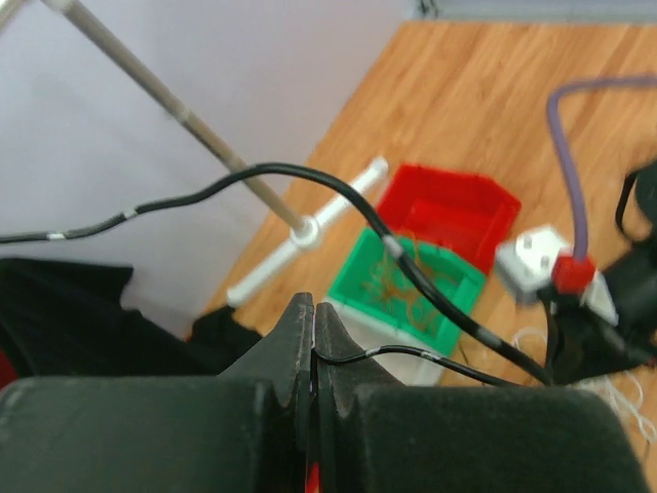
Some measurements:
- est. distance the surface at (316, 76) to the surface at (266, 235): 324 mm
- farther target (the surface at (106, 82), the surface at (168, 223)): the surface at (168, 223)
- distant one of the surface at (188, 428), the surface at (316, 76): the surface at (316, 76)
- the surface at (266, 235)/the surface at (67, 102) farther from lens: the surface at (266, 235)
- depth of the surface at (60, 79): 556 mm
